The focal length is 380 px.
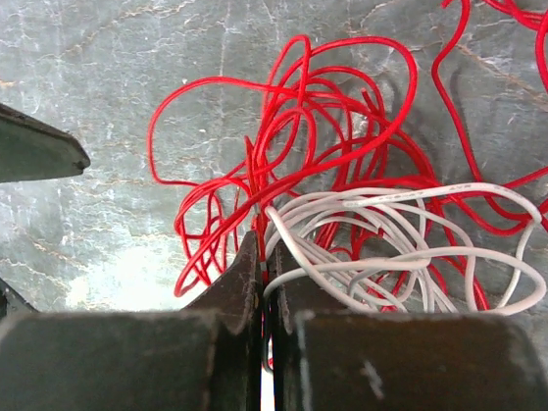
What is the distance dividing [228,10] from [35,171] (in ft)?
0.342

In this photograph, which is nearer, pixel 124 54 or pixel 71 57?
pixel 124 54

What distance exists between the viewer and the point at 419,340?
0.033 meters

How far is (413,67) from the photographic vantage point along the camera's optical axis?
0.418 ft

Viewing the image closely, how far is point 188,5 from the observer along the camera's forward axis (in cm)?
17.5

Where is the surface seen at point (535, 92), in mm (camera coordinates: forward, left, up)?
(115, -79, 34)

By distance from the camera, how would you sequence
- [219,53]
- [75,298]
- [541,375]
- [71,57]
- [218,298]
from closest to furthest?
[541,375] → [218,298] → [219,53] → [71,57] → [75,298]

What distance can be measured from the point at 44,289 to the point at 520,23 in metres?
0.347

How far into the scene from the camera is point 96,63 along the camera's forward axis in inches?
8.58

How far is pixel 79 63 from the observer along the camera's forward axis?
0.226m

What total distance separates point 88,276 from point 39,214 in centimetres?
6.7

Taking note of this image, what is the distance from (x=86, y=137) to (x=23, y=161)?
5.35 inches

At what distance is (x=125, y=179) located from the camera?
225 mm

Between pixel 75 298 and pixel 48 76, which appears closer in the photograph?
pixel 48 76

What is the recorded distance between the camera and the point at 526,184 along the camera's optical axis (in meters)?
0.121

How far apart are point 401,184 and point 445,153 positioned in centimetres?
1.8

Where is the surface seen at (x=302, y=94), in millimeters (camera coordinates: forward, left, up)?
(136, -10, 40)

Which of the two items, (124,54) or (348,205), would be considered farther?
(124,54)

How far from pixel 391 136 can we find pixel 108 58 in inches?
6.49

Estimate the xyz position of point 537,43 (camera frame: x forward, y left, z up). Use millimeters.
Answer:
(109, -76, 47)

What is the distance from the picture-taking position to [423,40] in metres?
0.128

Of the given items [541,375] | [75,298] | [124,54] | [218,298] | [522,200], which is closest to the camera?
[541,375]

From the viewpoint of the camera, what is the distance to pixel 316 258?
11.1cm
